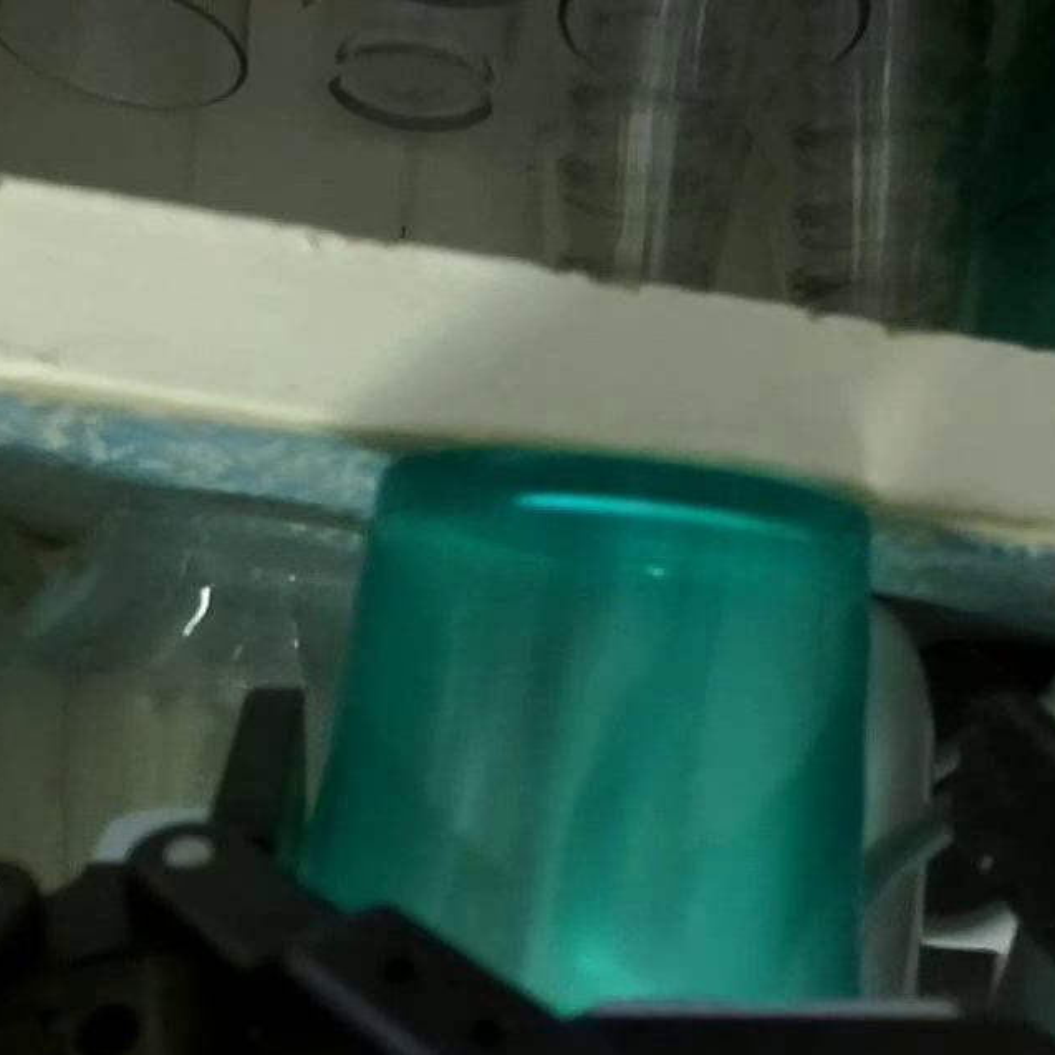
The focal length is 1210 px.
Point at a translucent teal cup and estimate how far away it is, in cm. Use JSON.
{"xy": [590, 800], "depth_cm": 13.8}
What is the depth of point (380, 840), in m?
0.145
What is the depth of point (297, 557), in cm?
23.0
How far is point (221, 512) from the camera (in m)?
0.220
